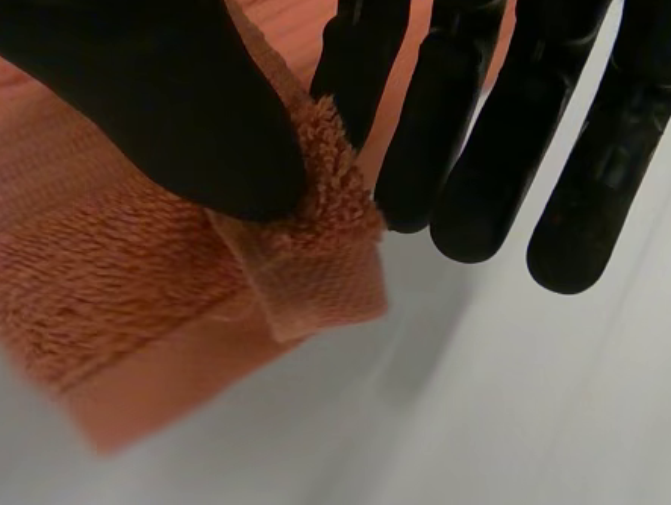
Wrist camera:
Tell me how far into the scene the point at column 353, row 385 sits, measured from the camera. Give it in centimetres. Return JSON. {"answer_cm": 17.4}
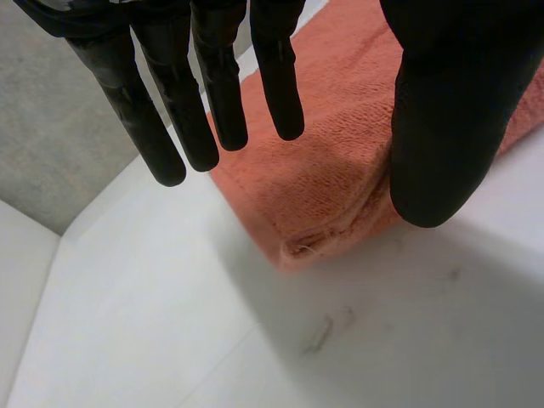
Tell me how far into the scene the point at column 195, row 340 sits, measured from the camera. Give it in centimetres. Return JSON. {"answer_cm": 20.1}
